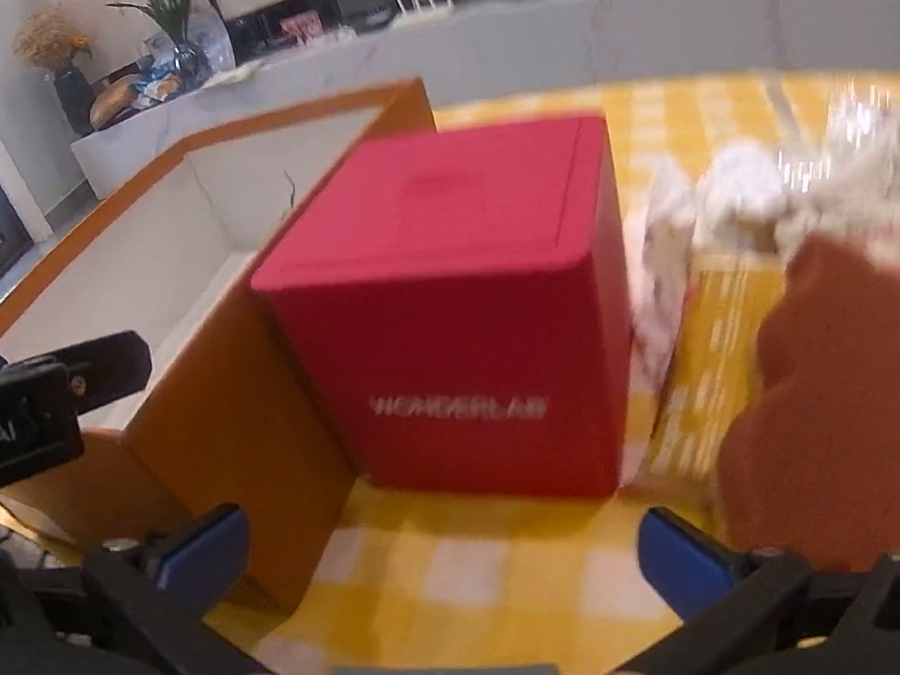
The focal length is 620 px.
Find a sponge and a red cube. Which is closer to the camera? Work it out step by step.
Sponge: at (843, 403), depth ≈ 16.1 cm
Red cube: at (480, 312), depth ≈ 18.7 cm
Depths: 16.1 < 18.7
Closer: sponge
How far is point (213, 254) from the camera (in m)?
0.474
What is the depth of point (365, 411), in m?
0.239
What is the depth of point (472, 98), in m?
1.723
